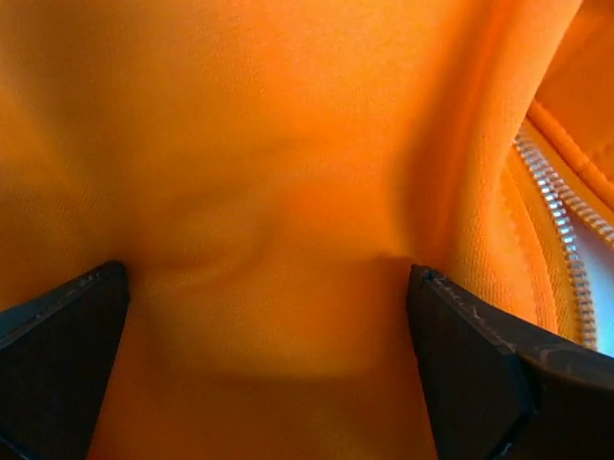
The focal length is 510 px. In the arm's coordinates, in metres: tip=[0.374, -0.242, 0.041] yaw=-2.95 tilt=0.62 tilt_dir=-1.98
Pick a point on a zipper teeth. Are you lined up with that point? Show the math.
Zipper teeth: at (565, 233)
Where the gripper would land if lowered straight down: (263, 276)
Gap right in the picture: about 0.079 m
Gap up in the picture: about 0.014 m
Picture right, in the arm's axes = (cos(yaw), sin(yaw)) = (cos(-2.95), sin(-2.95)) = (-0.982, -0.190)
Picture up, in the arm's axes = (-sin(yaw), cos(yaw)) = (0.190, -0.982)
Move = gap right * picture right + gap up * picture up = 0.079 * (-0.982, -0.190) + 0.014 * (0.190, -0.982) = (-0.075, -0.029) m
New position = tip + move = (0.374, -0.242) + (-0.075, -0.029) = (0.299, -0.271) m
Length of the move = sqrt((-0.075)^2 + (-0.029)^2) = 0.080 m
Lined up (within 0.02 m)? 0.080 >= 0.02, so no
